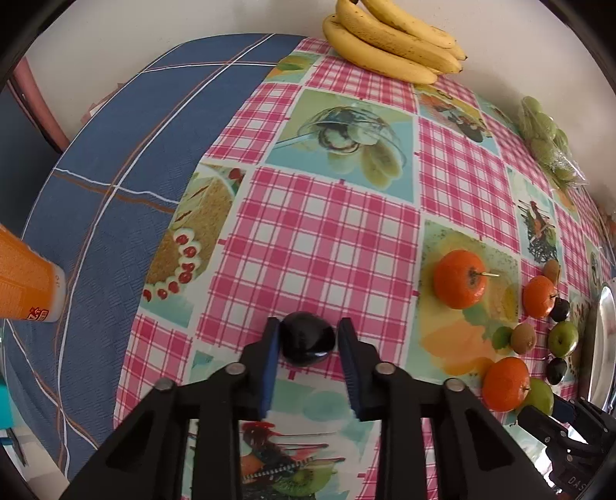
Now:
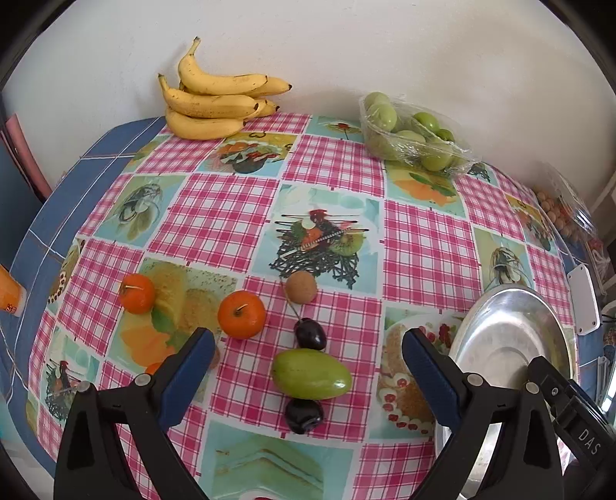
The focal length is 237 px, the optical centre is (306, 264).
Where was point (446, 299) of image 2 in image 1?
[581, 286]
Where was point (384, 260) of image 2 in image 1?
[564, 254]
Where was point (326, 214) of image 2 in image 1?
[537, 207]
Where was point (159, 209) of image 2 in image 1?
[401, 150]
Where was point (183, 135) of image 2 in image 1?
[359, 61]
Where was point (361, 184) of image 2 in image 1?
[542, 184]
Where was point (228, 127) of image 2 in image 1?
[425, 75]
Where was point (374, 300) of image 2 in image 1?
[565, 283]
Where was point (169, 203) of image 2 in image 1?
[412, 146]
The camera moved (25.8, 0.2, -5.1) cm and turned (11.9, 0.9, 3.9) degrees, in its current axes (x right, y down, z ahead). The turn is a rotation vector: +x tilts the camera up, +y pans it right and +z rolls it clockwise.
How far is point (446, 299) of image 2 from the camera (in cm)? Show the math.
Same point in image 1: (581, 286)
Lens distortion: too large to triangulate
Estimated depth ≈ 20.4 cm
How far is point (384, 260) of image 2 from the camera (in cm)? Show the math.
Same point in image 1: (564, 254)
Lens distortion: too large to triangulate
Estimated depth ≈ 22.3 cm
